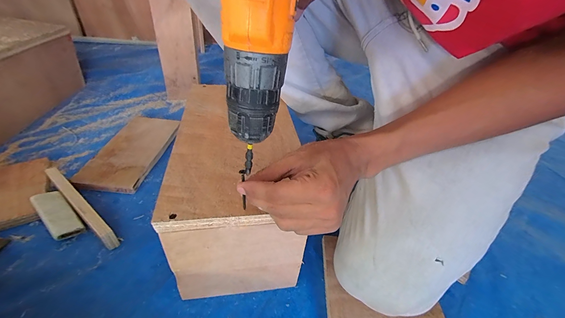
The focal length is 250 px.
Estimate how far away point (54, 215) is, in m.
0.42
